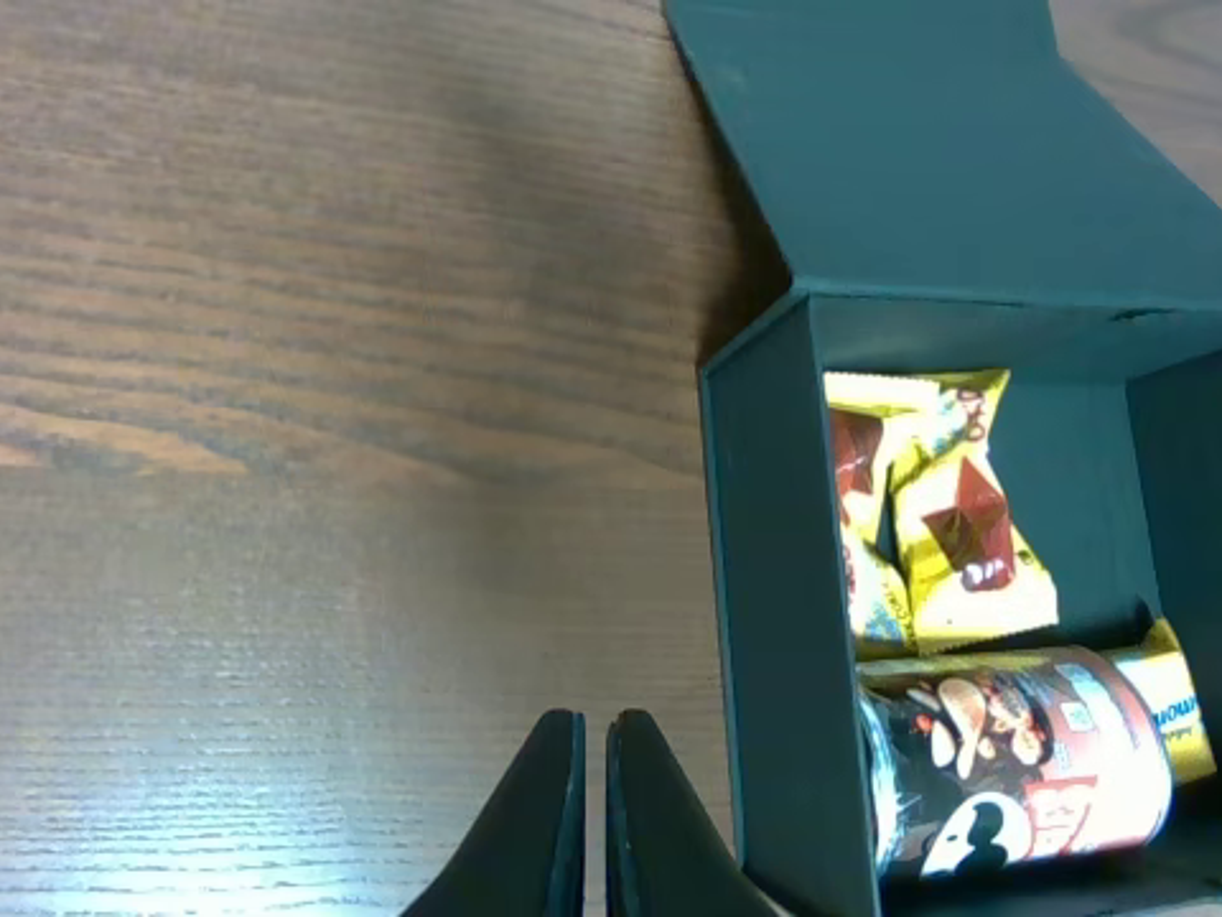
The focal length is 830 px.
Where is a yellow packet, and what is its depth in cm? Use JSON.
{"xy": [1149, 663], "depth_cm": 30.3}
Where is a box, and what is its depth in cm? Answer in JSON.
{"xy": [1001, 240], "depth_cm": 27.4}
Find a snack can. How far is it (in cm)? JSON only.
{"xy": [1019, 760], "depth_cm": 23.6}
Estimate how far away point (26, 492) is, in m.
0.253
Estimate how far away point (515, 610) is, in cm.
28.3
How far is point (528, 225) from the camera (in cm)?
31.2
